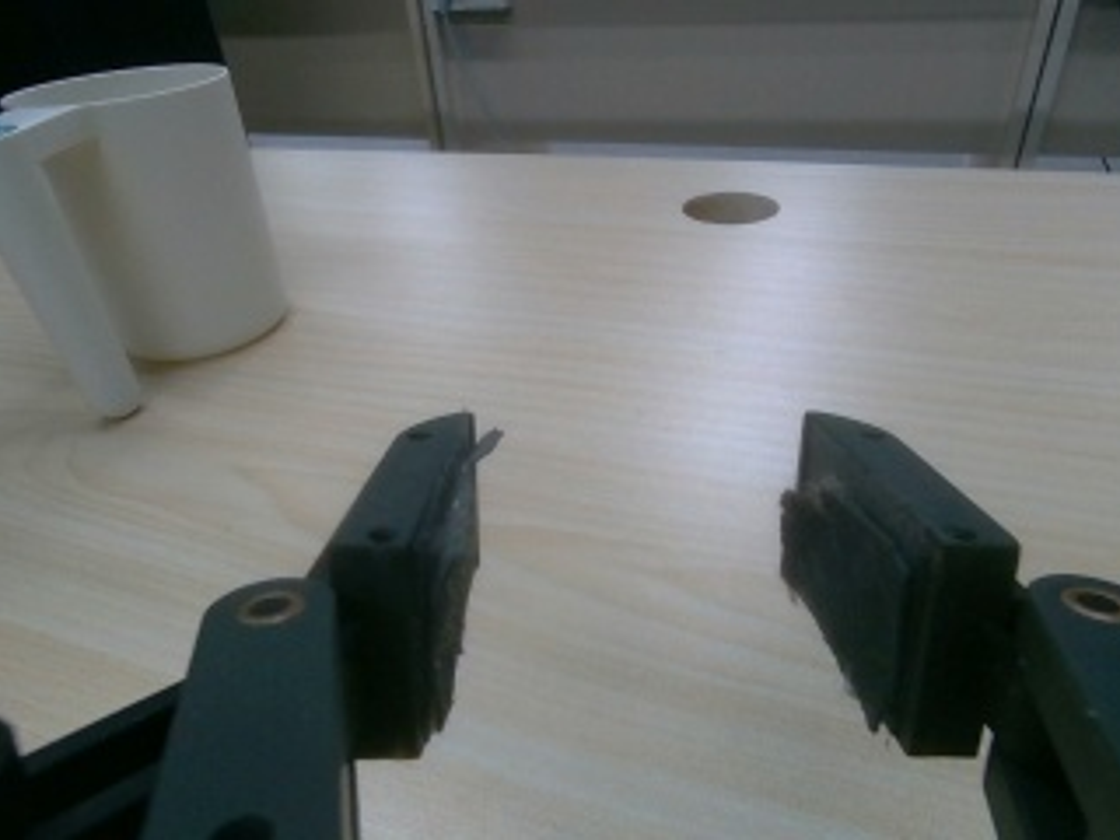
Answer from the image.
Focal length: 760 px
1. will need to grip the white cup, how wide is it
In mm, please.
I'd estimate 91 millimeters.
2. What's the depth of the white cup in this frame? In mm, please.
254 millimeters.
